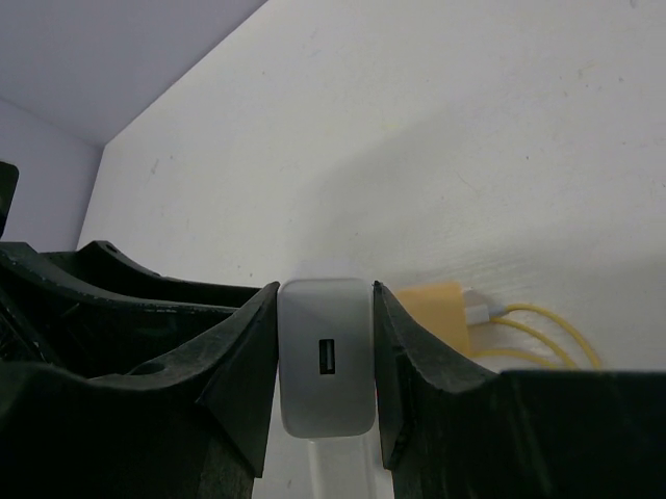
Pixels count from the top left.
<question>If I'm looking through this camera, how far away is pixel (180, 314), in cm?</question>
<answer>Approx. 17.1 cm</answer>
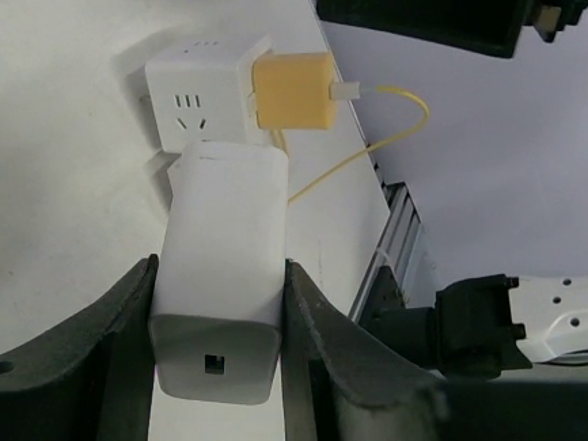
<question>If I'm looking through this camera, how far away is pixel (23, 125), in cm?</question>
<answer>Approx. 25.3 cm</answer>
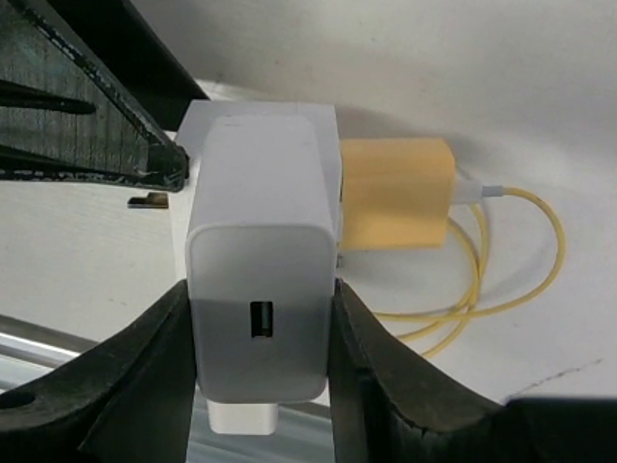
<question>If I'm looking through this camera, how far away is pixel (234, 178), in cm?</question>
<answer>Approx. 13.2 cm</answer>
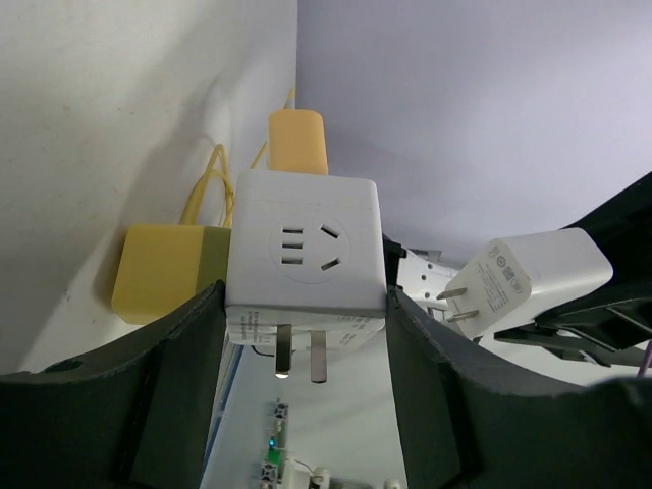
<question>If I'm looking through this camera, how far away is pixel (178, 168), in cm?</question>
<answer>Approx. 21.7 cm</answer>
